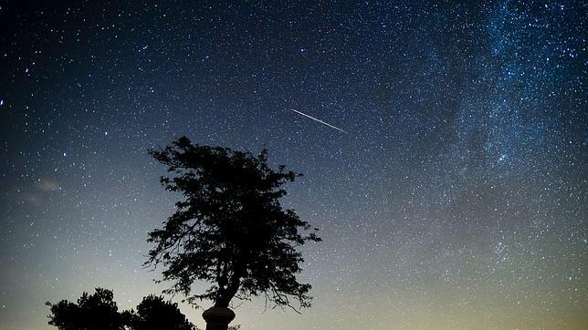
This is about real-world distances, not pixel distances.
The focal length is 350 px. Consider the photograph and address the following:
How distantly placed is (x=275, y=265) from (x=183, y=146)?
664 centimetres

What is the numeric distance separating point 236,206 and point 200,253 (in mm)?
2470

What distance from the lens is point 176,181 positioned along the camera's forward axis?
15336 mm

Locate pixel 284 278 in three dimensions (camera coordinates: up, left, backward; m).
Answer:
(-4.88, 0.41, -15.10)

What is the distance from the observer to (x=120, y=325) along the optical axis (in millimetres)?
16797

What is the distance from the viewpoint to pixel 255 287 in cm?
1509

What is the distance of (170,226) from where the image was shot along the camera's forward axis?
1477cm

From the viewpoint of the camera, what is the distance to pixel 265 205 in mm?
15602

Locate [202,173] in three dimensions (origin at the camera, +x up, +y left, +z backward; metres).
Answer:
(-0.38, 4.03, -15.45)

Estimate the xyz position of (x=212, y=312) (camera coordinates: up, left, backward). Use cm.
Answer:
(-397, 220, -948)

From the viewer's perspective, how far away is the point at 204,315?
9.58m

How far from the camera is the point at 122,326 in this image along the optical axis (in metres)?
16.9

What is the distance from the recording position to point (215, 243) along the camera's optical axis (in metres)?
14.6

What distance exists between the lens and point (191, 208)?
1498 cm
